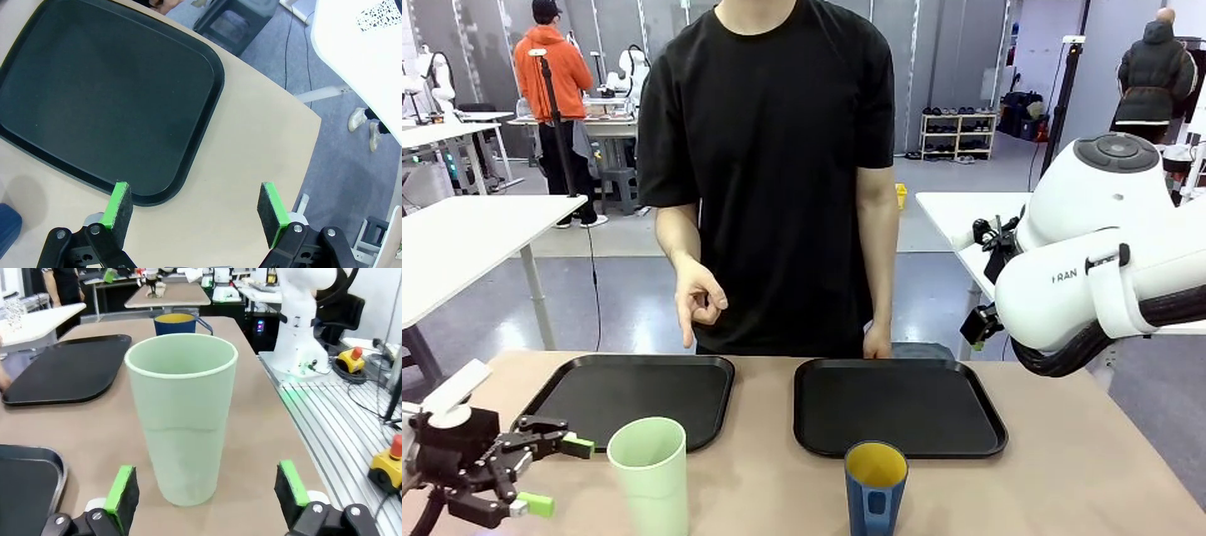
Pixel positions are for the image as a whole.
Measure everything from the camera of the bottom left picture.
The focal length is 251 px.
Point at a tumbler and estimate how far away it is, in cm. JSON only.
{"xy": [182, 416], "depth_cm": 17.7}
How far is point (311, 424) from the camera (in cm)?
59.8
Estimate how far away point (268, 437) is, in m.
0.345
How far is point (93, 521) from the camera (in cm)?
8.5
